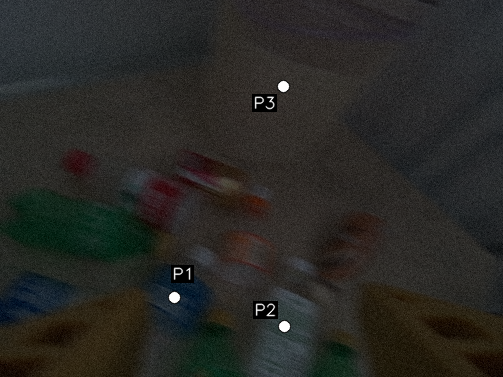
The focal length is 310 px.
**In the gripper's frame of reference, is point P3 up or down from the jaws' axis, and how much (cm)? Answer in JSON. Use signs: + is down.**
{"down_cm": -1.4}

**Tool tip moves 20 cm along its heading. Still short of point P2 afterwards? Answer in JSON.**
{"answer": false}

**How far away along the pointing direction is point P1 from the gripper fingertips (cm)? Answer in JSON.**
{"answer_cm": 14.3}

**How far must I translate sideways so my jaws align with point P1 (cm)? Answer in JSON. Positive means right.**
{"right_cm": -7.1}

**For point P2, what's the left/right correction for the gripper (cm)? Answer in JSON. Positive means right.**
{"right_cm": 3.8}

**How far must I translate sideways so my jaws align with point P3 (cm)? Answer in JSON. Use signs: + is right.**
{"right_cm": 4.2}

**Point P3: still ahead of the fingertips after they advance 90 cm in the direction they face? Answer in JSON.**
{"answer": false}

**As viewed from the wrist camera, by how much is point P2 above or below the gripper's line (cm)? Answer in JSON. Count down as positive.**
{"down_cm": 20.9}

